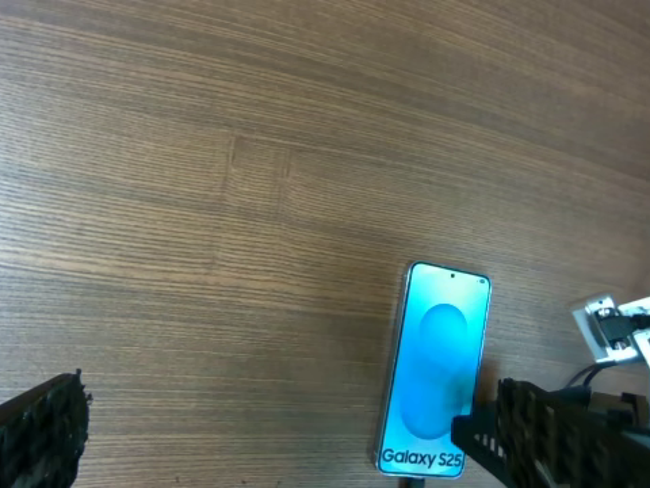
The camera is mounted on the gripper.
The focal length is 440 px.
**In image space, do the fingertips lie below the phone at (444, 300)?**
Yes.

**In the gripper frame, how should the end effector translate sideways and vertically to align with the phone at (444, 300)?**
Right 10.3 cm, then down 9.9 cm.

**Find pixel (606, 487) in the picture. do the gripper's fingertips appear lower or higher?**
Higher.

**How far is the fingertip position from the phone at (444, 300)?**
23.8 cm.

